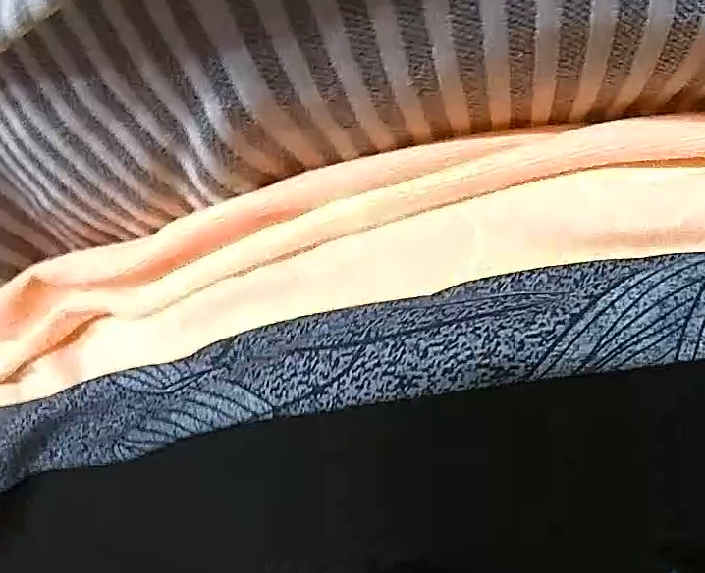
viewer distance to the spot at column 590, row 554:
11.1 centimeters
the spot at column 26, row 541 z-depth:
18.6 centimeters
spatial distance the spot at column 369, row 512 to the spot at column 58, row 373:
11.6 centimeters
the spot at column 478, row 232 depth:
13.5 centimeters
